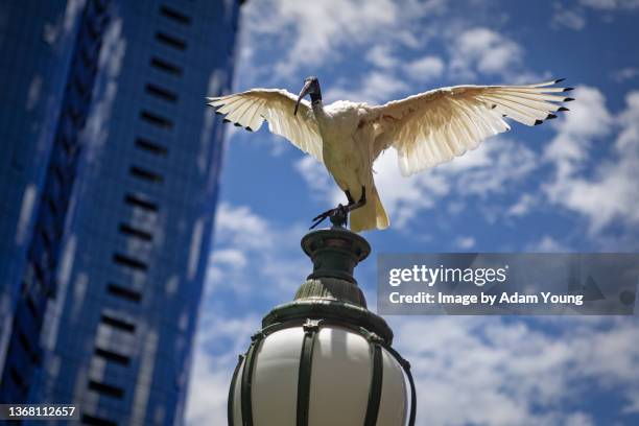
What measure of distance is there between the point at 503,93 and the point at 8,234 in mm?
76190

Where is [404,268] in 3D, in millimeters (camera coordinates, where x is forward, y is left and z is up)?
(8883, -780, -512)

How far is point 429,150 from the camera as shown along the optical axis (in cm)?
835

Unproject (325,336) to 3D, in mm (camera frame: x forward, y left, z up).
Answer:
(5711, -34, -729)

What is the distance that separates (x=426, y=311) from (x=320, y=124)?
6.88 ft

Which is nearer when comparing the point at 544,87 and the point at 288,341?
the point at 288,341

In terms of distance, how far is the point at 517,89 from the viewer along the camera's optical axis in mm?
7945

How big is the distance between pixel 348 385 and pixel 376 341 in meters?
0.37

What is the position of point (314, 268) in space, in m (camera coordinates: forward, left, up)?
(6.51, 0.03, -0.38)

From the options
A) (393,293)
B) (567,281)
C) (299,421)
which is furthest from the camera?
(567,281)

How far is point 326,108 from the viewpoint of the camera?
756cm

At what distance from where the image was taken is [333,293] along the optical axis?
20.2 ft

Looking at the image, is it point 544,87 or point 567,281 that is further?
point 567,281

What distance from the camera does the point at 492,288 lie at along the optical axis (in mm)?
9422

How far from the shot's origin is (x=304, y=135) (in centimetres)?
860

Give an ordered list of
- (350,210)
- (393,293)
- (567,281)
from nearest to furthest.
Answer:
(350,210) → (393,293) → (567,281)

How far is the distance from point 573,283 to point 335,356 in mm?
5158

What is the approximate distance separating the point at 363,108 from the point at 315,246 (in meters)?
1.47

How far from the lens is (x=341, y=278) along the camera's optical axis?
20.8ft

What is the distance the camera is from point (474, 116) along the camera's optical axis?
27.1 feet

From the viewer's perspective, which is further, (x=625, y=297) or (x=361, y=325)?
(x=625, y=297)

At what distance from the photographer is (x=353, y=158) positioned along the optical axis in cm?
731

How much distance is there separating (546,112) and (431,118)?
104 cm
